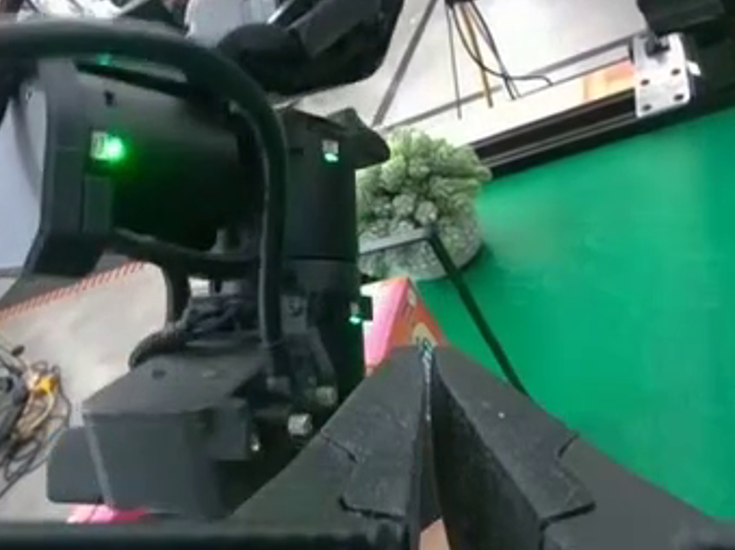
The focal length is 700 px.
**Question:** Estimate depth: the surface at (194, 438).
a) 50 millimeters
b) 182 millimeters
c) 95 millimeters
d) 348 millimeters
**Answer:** b

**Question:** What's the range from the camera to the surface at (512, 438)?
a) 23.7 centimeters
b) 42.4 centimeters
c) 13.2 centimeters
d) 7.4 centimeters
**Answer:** d

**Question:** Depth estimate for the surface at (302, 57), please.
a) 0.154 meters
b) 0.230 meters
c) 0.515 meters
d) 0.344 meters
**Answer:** b

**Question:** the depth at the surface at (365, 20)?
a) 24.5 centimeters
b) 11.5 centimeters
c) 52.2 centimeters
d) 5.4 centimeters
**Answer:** a

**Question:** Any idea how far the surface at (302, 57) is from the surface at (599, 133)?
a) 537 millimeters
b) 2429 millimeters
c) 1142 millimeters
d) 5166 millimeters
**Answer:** a

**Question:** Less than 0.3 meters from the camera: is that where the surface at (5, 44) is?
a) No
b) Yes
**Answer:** b

